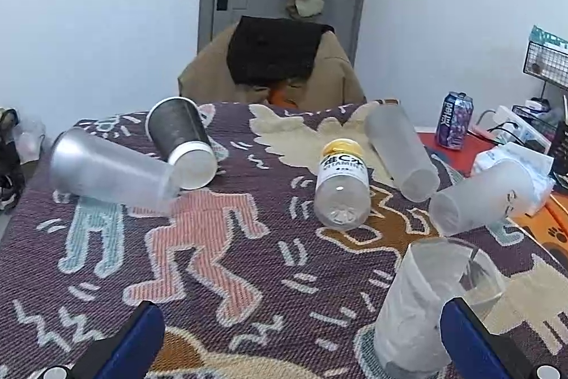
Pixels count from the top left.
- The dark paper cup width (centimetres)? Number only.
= 6.6
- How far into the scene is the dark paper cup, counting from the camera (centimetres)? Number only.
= 42.6
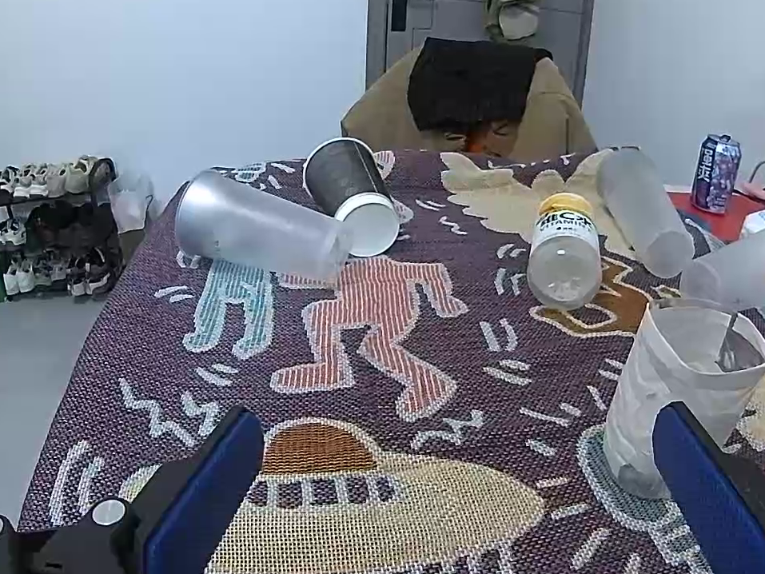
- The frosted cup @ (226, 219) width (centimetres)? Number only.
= 6.8
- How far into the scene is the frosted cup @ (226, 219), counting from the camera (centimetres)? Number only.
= 39.9
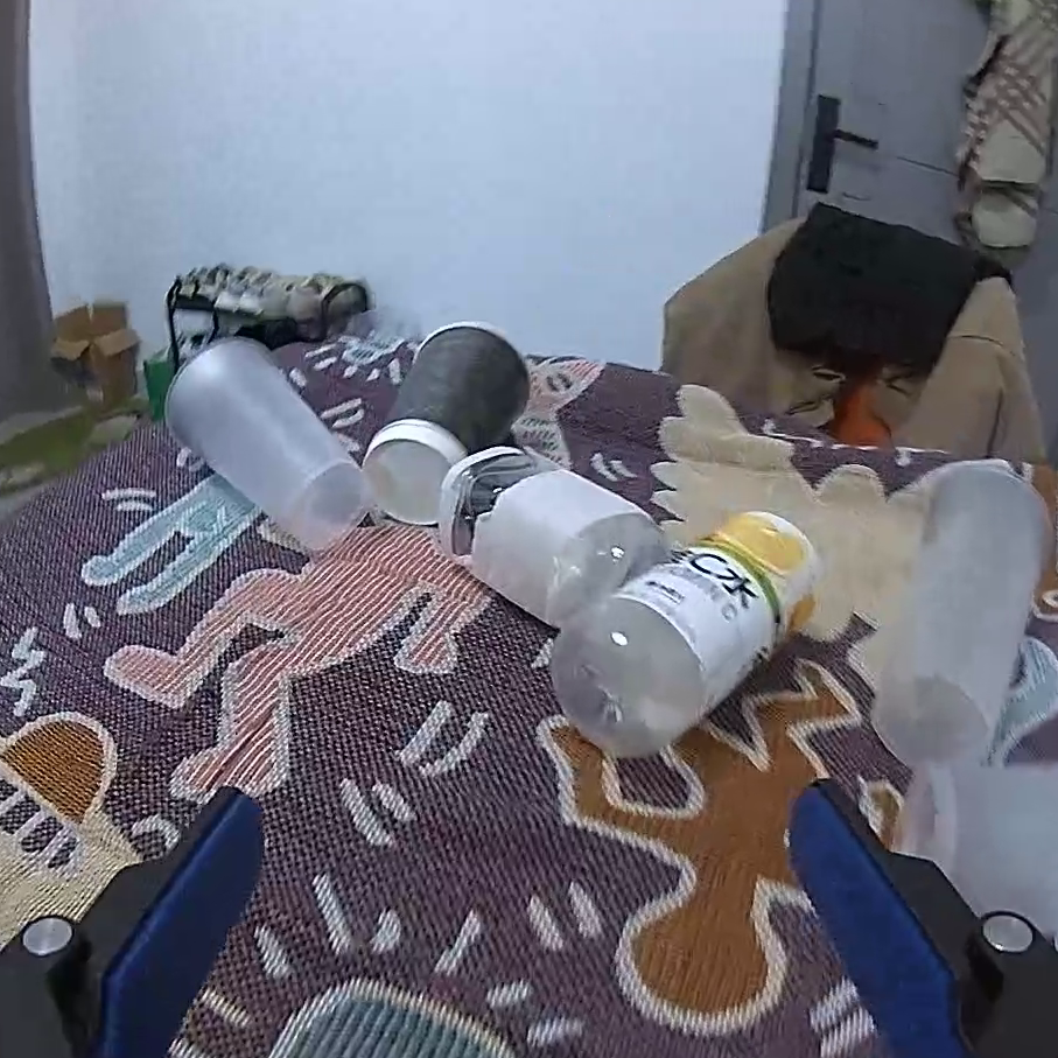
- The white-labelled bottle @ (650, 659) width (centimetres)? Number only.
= 5.8
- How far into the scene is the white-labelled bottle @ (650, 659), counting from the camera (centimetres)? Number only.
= 26.5
